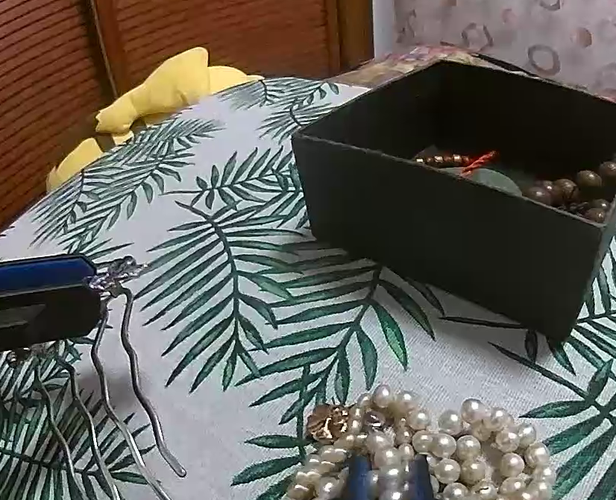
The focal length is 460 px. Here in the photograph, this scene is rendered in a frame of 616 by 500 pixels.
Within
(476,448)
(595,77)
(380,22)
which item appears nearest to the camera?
(476,448)

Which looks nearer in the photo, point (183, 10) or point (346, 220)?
point (346, 220)

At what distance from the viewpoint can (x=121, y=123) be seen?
2.180 ft

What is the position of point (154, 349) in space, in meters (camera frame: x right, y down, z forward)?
(-0.068, 0.040, 0.189)

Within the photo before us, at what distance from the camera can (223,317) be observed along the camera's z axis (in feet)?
0.642

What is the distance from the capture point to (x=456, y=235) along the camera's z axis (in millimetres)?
159

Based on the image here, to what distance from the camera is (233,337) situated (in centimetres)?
18.5

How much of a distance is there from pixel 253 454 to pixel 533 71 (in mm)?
2164

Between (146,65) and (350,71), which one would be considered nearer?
(146,65)

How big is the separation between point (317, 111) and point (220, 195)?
12.8cm

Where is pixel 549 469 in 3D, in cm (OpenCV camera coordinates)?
(7.0, 6.2, 10.9)

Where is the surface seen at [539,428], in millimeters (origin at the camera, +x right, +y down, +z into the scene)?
(75, 56, 127)

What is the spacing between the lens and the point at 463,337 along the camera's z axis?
162 millimetres

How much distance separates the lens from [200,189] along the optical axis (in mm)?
291

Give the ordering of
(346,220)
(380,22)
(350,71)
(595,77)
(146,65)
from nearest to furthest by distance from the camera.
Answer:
(346,220) → (146,65) → (350,71) → (595,77) → (380,22)

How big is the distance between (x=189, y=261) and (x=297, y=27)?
117.4cm

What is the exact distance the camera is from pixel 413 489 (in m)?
0.094

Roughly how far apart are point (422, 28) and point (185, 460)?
236.1cm

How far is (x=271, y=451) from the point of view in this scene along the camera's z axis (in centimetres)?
14.1

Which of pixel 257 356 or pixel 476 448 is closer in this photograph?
pixel 476 448

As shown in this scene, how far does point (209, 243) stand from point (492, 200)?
0.494 ft

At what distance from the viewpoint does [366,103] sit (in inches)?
8.58

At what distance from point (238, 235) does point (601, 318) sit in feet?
0.586
